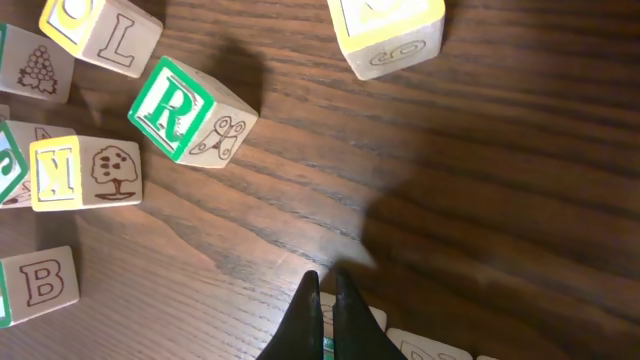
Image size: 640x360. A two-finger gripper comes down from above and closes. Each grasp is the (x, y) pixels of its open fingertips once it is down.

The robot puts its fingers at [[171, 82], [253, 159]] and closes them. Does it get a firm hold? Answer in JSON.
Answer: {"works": true}

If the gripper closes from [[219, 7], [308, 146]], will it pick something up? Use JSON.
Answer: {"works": false, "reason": "slips"}

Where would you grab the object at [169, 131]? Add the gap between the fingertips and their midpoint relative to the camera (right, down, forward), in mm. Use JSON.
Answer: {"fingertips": [[182, 210], [239, 25]], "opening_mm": 81, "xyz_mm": [-45, -24, 136]}

